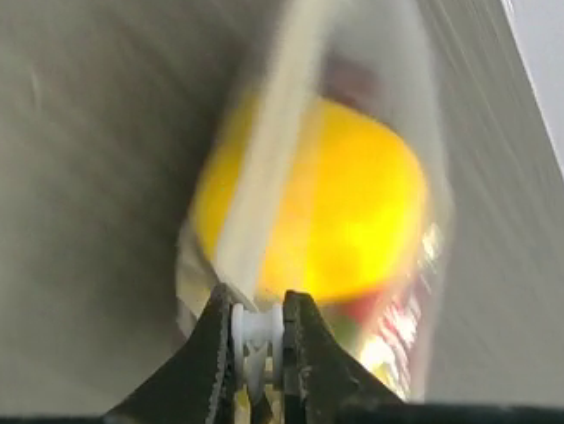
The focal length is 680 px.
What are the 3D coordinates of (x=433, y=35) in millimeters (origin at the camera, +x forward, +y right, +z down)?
(390, 87, -101)

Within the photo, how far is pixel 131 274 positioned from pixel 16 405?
0.076 metres

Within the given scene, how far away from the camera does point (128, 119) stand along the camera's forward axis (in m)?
0.283

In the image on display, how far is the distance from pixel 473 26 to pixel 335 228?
0.823 ft

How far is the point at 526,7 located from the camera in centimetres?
41.3

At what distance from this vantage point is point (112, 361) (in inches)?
12.76

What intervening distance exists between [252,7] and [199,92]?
45mm

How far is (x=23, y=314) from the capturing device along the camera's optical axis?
0.284 meters

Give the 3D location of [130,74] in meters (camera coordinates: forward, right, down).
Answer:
(0.276, -0.062, -0.056)

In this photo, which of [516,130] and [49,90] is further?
[516,130]

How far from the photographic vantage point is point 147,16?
271 mm

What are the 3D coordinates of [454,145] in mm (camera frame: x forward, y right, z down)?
(444, 113, -43)

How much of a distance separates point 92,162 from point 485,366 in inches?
17.53

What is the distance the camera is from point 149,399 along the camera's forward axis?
88mm

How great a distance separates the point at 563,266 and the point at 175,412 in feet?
2.030

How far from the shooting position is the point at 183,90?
0.969 feet

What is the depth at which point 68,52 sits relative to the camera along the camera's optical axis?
10.08 inches

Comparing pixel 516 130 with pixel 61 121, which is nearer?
pixel 61 121

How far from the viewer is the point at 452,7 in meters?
0.393

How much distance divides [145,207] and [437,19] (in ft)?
0.663
